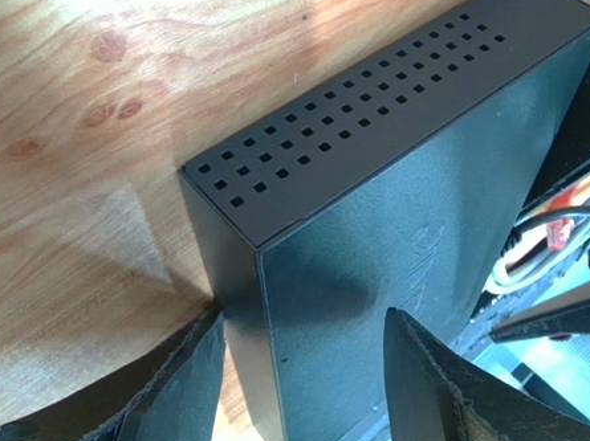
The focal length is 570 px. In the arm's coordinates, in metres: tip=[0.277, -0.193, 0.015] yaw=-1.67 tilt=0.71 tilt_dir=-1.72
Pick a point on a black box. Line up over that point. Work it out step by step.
Black box: at (354, 199)
Going straight down, the gripper lands at: (299, 320)
Gap right in the image ≈ 0.005 m
Gap up in the image ≈ 0.051 m
Image right, in the arm's axes = (cos(yaw), sin(yaw)) = (cos(-1.67), sin(-1.67)) = (-0.099, -0.995)
Image up, in the arm's axes = (-sin(yaw), cos(yaw)) = (0.995, -0.099)
Move = gap right · image right + gap up · image up = 0.005 · (-0.099, -0.995) + 0.051 · (0.995, -0.099) = (0.050, -0.010) m
New position = tip + move = (0.277, -0.193) + (0.050, -0.010) = (0.327, -0.203) m
Distance to move = √(0.050² + (-0.010)²) = 0.051 m
Lined up already (within 0.02 m)? 0.051 ≥ 0.02, so no
